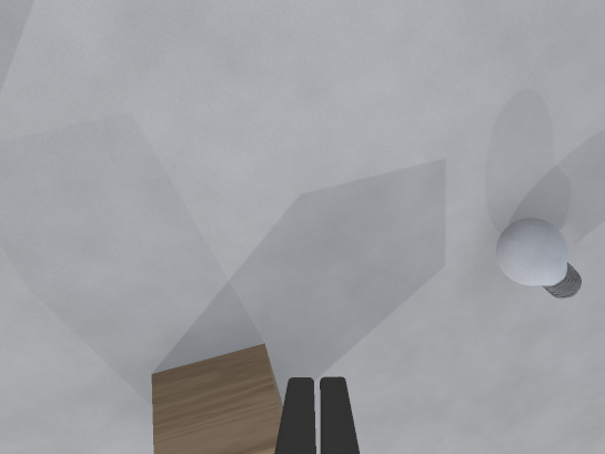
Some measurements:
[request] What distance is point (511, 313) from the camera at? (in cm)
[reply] About 33.3 cm
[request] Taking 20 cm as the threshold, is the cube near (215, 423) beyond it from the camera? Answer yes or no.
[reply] Yes
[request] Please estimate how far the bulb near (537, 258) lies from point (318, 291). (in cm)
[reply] About 10.0 cm
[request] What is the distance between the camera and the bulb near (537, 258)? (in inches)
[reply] About 10.5 in
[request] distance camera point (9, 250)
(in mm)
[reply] About 241 mm
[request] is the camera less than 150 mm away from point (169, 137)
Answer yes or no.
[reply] No
